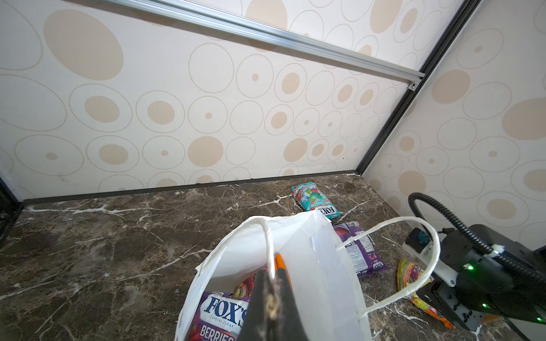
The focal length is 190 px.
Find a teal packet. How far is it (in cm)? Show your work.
Position in the image: (311, 199)
Edge pixels: (299, 184), (328, 218)
Apparent span = √((328 − 299)² + (218 − 184)²) = 45 px
Physical span ≈ 14.2 cm
Distance = focal length × physical span ÷ apparent span = 190 × 14.2 ÷ 45 = 60.0 cm
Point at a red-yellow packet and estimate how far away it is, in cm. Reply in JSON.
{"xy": [410, 271], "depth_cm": 53.7}
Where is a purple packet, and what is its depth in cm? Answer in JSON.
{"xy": [368, 263], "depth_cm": 52.4}
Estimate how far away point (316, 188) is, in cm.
70.3
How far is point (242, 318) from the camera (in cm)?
20.8
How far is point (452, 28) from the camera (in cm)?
63.8
